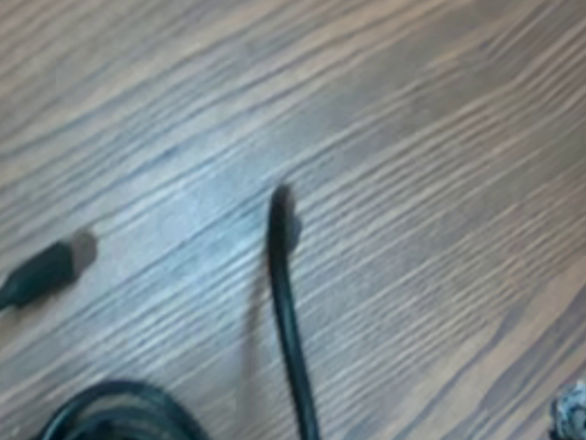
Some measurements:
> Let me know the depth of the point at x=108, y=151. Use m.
Roughly 0.28 metres.
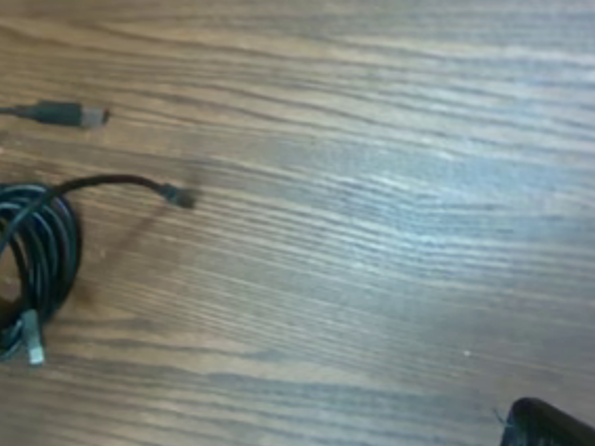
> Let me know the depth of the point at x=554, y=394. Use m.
Roughly 0.33 metres.
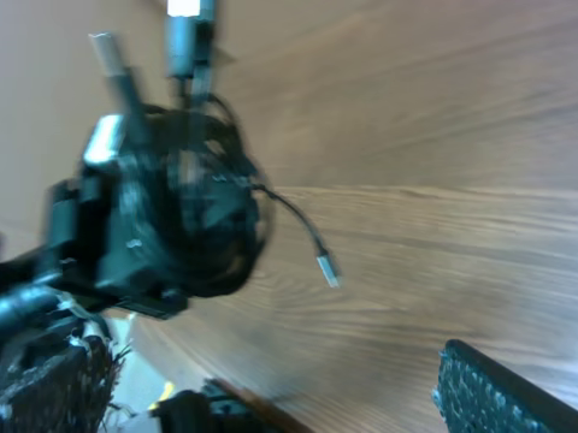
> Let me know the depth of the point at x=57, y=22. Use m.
Roughly 0.85 metres.
